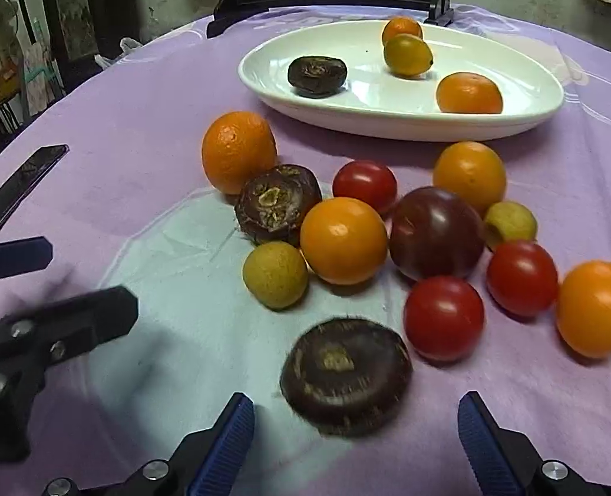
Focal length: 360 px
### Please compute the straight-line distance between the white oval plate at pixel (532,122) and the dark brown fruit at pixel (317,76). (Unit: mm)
148 millimeters

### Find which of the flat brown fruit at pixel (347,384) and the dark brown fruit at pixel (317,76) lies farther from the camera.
the dark brown fruit

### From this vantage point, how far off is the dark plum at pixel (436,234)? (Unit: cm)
12.4 centimeters

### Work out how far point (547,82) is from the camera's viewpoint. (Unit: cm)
22.8 centimeters

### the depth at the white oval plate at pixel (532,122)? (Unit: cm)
17.7 centimeters

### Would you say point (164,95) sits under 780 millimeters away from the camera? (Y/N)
Y

